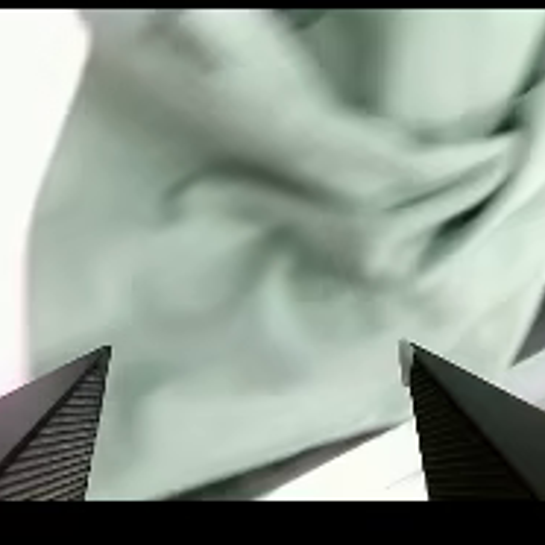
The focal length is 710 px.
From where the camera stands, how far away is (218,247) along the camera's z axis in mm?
272

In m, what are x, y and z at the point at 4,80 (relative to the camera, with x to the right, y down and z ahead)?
(-0.083, -0.059, 0.214)

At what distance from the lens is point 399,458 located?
372mm

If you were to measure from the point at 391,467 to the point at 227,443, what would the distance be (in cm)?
10.6

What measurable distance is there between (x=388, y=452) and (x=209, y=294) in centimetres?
14.9

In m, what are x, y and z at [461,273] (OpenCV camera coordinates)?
(0.090, 0.001, 0.338)

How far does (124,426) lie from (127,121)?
0.12 metres

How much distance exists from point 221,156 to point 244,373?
0.10m

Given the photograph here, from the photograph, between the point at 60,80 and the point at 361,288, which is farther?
the point at 361,288

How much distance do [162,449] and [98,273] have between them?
0.09m

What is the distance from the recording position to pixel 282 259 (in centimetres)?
29.0

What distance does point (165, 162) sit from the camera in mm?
248

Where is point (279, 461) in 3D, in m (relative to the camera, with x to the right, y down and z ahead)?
(0.003, 0.088, 0.330)

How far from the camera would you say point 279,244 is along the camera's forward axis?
0.29m

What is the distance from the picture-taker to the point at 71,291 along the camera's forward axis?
0.818ft

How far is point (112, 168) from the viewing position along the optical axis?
240 mm

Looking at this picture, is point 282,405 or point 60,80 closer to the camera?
point 60,80

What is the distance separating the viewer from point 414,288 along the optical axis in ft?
1.07

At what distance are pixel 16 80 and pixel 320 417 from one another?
20.1cm

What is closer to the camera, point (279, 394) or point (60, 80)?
point (60, 80)

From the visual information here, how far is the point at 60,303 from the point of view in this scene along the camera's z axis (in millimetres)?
249
